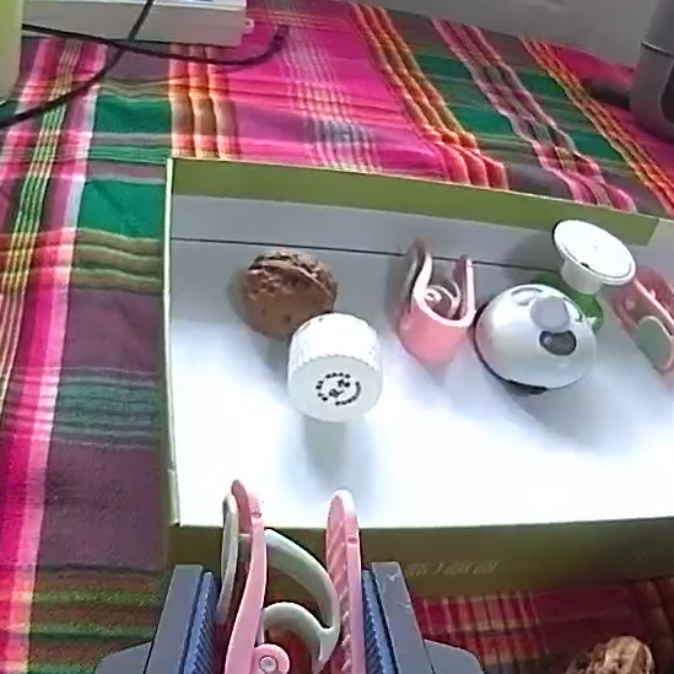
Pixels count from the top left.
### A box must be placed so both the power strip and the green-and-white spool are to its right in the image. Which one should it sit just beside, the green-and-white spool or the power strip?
The power strip

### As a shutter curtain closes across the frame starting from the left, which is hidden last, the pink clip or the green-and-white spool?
The green-and-white spool

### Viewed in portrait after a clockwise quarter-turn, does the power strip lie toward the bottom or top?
Top

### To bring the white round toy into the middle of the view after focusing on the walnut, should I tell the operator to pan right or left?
Right

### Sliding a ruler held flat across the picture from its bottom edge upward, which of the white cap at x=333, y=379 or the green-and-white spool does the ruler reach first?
The white cap

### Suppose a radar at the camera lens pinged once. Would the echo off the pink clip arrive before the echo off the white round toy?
Yes

